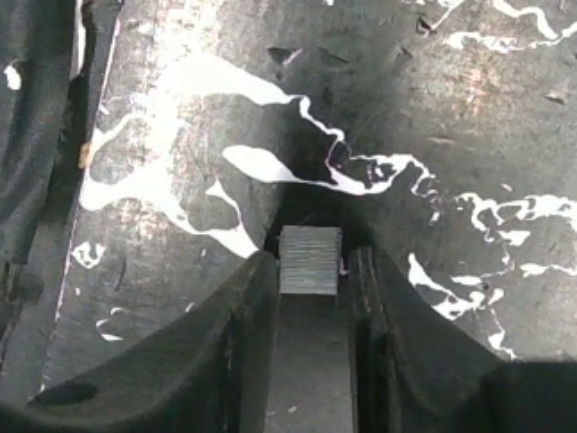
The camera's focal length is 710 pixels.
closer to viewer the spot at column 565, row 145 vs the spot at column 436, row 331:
The spot at column 436, row 331.
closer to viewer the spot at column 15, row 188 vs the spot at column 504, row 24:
The spot at column 504, row 24.
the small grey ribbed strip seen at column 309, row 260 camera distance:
15.2 cm.
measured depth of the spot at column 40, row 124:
15.2 cm.
